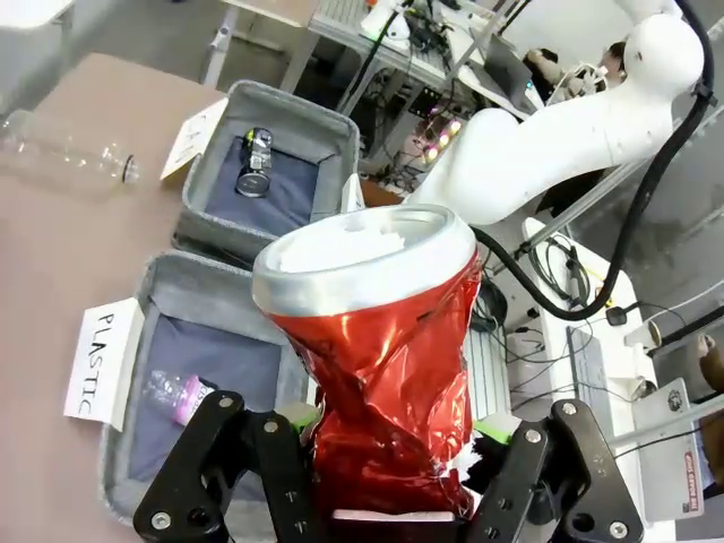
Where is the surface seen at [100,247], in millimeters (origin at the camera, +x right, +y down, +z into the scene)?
(-349, -41, 470)

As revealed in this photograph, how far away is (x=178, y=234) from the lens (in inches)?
20.49

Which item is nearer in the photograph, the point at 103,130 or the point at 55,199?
the point at 55,199

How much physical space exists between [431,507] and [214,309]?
1.555ft

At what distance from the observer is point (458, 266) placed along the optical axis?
0.300 ft

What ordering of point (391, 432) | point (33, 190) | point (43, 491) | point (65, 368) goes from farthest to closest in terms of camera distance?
point (33, 190) → point (65, 368) → point (43, 491) → point (391, 432)

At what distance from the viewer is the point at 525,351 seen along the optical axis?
89.0cm

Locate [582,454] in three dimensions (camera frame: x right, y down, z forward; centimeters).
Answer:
(5.8, 4.6, 9.0)

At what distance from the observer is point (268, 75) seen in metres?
2.051

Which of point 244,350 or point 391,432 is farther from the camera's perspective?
point 244,350

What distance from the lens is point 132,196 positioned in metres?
0.530

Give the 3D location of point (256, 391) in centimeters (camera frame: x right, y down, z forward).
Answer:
(-13.3, 14.4, 49.3)

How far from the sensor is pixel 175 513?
2.90 inches

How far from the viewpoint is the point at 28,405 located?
1.093 feet

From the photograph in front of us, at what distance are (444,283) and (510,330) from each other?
0.890 m

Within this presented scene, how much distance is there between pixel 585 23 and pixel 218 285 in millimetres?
3284

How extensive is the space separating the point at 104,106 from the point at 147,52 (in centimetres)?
173.1

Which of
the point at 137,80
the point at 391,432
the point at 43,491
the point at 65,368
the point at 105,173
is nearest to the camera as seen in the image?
the point at 391,432

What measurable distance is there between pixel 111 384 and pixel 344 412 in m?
0.392

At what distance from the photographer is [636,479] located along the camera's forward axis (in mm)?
768

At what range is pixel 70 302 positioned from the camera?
0.416 m

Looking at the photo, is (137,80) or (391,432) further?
(137,80)

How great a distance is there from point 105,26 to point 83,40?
0.201m
